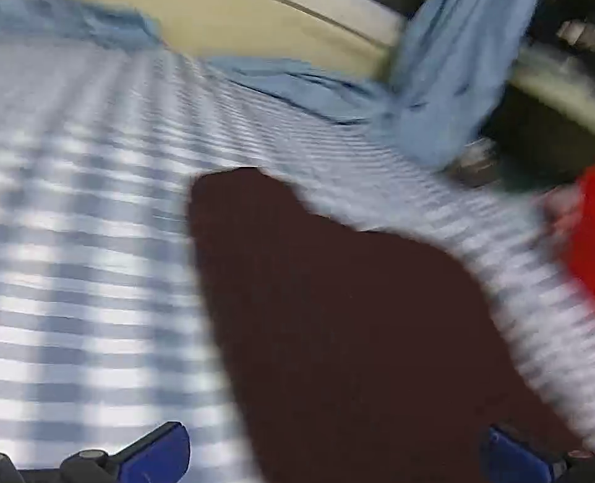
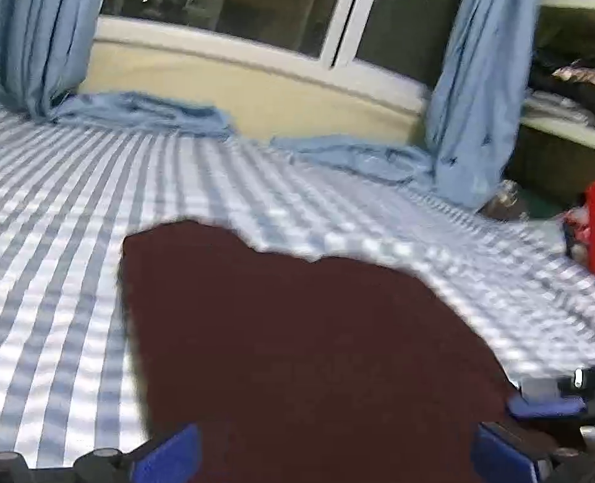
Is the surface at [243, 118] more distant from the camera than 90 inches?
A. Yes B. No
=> B
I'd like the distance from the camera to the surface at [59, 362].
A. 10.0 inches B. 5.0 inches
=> A
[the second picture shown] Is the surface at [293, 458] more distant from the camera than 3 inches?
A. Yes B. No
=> A
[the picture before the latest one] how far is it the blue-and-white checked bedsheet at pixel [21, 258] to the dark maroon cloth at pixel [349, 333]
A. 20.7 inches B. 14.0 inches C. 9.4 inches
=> C
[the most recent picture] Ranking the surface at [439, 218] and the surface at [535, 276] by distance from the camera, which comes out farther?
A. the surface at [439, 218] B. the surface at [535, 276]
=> A
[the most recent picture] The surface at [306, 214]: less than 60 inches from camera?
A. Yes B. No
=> A
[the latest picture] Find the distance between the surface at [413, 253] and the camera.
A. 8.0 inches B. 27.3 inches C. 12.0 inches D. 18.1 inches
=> B
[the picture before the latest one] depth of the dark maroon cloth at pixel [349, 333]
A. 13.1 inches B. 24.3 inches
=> A
